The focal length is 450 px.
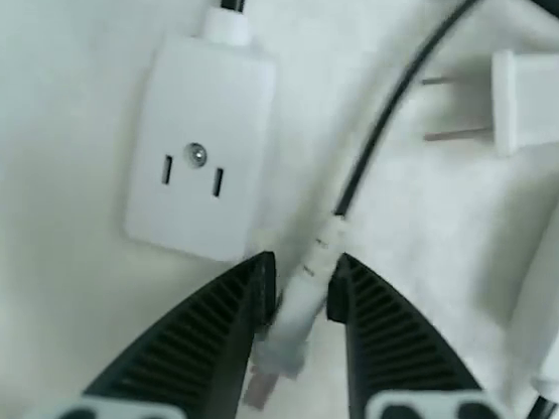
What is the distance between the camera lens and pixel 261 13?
0.113m

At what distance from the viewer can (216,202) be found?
12.1cm

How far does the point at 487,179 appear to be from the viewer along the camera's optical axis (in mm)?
112

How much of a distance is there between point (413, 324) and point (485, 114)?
5.4cm

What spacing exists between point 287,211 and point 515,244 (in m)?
0.060

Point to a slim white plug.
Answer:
(293, 318)

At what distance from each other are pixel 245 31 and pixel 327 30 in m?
0.020

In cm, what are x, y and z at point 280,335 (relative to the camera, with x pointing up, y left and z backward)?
(-3.3, 0.0, -12.0)

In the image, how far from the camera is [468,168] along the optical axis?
0.112 metres

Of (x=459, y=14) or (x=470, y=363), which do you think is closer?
(x=459, y=14)

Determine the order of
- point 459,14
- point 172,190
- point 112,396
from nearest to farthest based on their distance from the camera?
point 112,396 → point 459,14 → point 172,190

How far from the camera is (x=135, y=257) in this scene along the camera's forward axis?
0.449 ft

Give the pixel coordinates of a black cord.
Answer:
[374,142]

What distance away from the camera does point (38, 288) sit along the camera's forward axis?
146 mm

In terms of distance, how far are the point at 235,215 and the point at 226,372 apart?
1.61 inches

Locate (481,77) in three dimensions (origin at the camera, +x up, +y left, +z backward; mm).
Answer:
(32, -48, -107)

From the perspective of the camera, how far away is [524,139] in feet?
0.331

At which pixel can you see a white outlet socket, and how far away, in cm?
[199, 152], 11.9 cm

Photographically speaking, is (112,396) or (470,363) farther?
(470,363)

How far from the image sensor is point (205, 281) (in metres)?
0.134

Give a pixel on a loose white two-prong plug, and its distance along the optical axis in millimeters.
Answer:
[532,97], 99 millimeters
